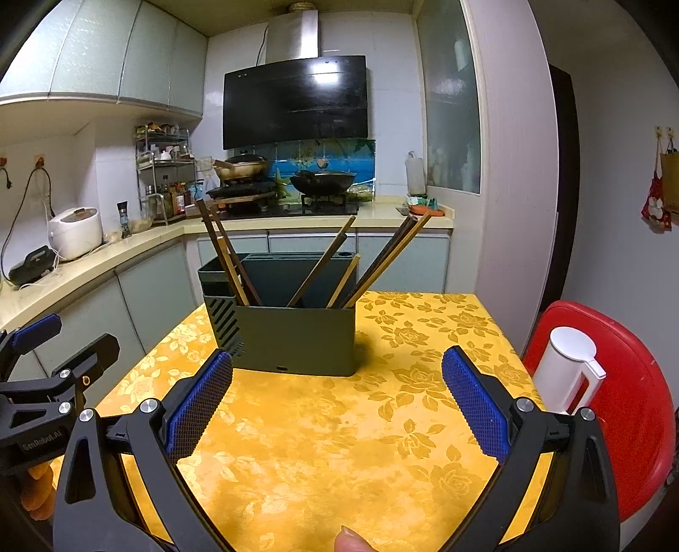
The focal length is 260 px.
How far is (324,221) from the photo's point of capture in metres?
1.005

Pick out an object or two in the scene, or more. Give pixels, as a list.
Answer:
- white jug [569,370]
- red stool [628,404]

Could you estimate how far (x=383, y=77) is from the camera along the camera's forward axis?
119.7 centimetres

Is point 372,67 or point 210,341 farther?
point 372,67

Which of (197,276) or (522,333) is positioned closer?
(522,333)

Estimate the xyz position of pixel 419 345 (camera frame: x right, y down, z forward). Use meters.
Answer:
(0.138, 0.112, 0.418)

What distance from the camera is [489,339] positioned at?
1.349 feet

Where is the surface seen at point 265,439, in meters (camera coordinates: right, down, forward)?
(-0.083, 0.187, 0.254)

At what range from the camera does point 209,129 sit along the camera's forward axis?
53.95 inches

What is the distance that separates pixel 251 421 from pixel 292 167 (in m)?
1.455

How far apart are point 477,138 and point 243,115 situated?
1.238m

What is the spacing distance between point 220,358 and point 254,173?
1259 millimetres

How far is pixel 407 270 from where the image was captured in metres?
1.054

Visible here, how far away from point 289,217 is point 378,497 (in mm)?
1018

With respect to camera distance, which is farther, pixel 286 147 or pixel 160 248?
pixel 286 147

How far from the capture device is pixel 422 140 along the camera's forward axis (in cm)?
132.6

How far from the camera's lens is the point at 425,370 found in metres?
0.360

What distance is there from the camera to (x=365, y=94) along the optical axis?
1.146 meters
